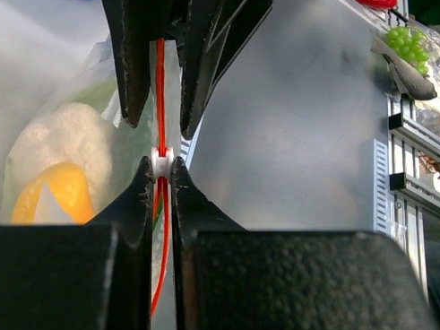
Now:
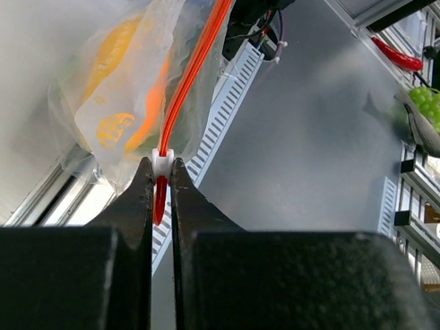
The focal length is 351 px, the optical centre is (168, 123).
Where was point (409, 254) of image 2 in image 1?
[409, 213]
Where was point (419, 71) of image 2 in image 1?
[394, 6]
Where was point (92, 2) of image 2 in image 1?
[3, 43]
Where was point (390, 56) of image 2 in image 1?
[360, 0]
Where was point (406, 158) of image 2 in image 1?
[393, 112]
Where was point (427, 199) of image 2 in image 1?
[420, 148]
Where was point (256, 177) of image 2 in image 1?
[235, 190]
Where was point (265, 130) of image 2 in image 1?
[237, 132]
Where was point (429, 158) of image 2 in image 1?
[416, 101]
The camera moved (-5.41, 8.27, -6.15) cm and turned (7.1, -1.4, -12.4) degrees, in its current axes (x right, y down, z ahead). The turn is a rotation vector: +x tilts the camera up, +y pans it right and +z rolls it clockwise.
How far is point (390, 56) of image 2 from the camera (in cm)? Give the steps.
Same point in image 1: (360, 0)
Lens distortion: small
Corrected for the turn = (360, 0) rotated by (-7.1, 1.4, 12.4) degrees = (383, 89)
Disparity in y = 89 - 56 = 33 px
Pixels from centre = 89 - 123 = -34 px
Depth = (focal length × move down - pixels from centre × move ahead) / disparity = (351 × 8.27 - (-34) × (-6.15)) / 33 = (2902.77 - 209.1) / 33 = 2693.67 / 33 = 81.6 cm
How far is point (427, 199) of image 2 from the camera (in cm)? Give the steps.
Same point in image 1: (420, 148)
Lens distortion: too large to triangulate
Depth ≈ 70.1 cm
